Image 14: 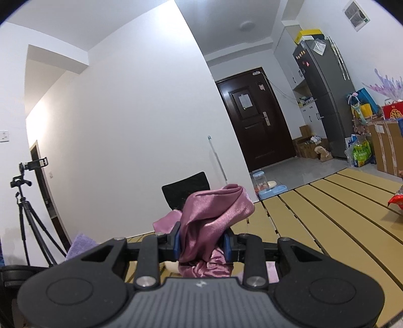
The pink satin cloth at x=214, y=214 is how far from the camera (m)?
0.12
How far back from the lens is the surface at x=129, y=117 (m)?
1.85
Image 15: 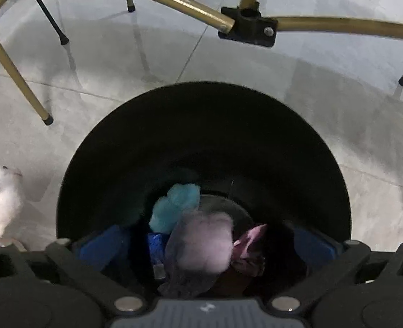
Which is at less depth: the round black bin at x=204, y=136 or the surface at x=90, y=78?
round black bin at x=204, y=136
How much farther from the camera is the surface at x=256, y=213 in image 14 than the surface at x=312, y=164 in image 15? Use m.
0.31
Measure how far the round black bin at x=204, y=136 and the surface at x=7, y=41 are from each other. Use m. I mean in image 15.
0.91
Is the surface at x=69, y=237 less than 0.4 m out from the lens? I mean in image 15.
Yes
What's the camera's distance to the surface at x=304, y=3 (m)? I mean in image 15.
0.72
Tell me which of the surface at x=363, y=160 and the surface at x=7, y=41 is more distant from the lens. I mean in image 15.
surface at x=7, y=41
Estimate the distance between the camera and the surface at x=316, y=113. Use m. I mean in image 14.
2.90
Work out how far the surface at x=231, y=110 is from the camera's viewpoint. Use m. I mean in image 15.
0.24
